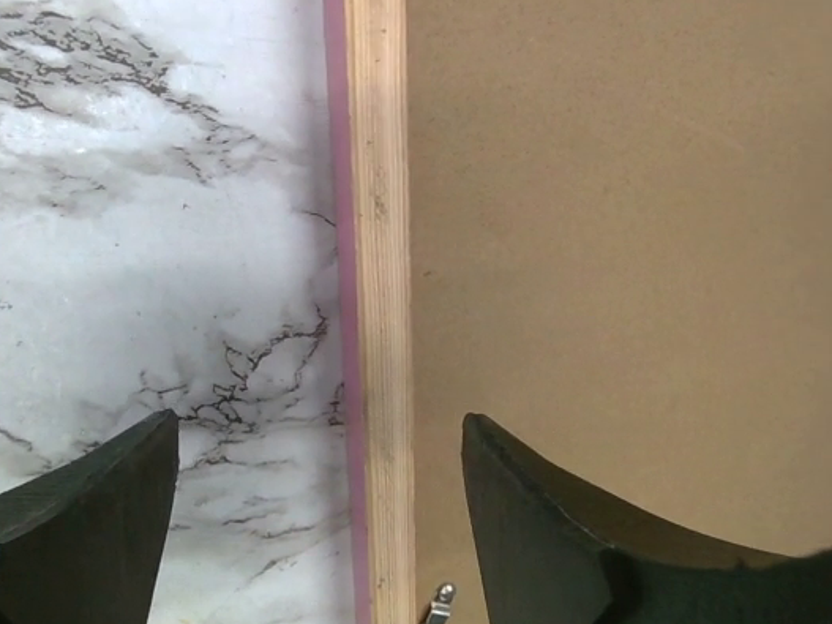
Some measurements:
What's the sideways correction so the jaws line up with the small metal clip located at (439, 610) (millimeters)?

Best guess: 39 millimeters right.

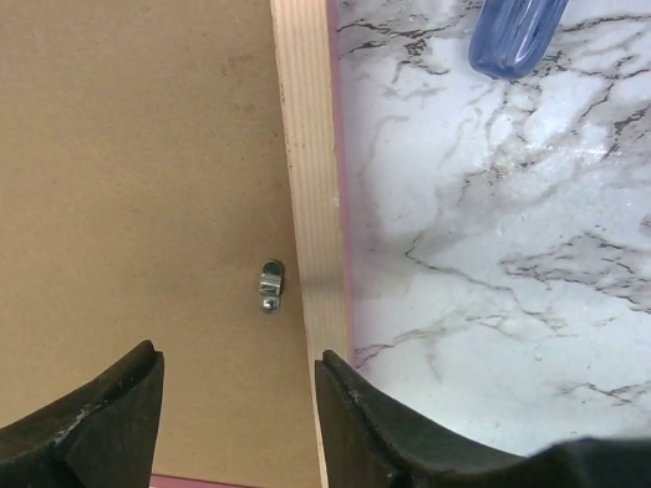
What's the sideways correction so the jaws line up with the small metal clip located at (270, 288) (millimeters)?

Best guess: 11 millimeters right.

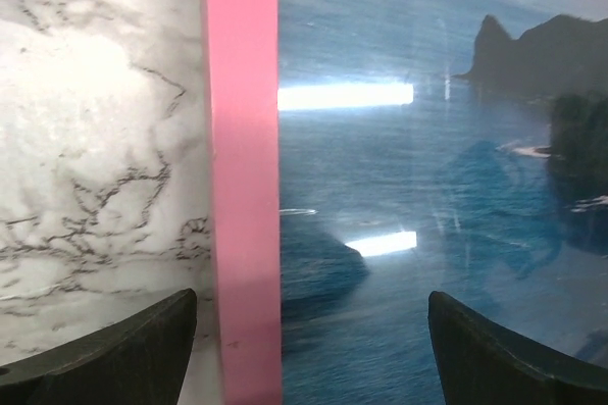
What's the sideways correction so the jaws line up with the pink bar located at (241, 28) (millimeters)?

Best guess: 22 millimeters left.

